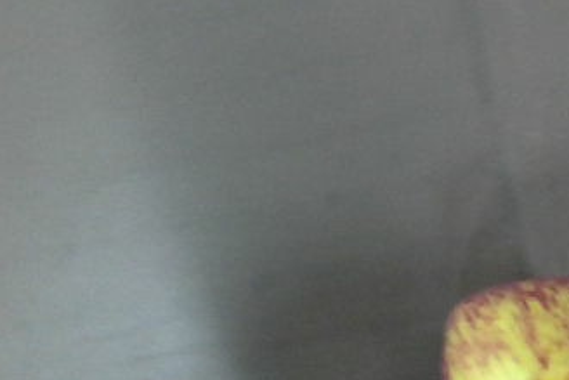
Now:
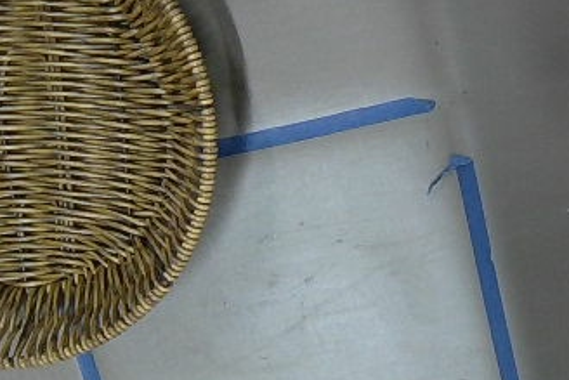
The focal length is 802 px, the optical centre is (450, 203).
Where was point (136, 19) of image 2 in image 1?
out of view
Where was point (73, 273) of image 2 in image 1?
out of view
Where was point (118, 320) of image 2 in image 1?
out of view
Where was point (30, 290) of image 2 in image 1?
out of view
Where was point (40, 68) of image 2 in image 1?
out of view
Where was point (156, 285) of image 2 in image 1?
out of view
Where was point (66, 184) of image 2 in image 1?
out of view
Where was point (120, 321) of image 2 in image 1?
out of view
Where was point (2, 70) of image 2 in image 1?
out of view
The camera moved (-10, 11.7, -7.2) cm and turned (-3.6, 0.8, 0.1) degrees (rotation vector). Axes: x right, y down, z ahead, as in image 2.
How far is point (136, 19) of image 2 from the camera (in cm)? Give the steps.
In image 1: out of view, so can't triangulate
Depth by eye ~ 39.9 cm
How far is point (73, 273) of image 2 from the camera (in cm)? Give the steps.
In image 1: out of view, so can't triangulate
Depth by eye ~ 43.3 cm
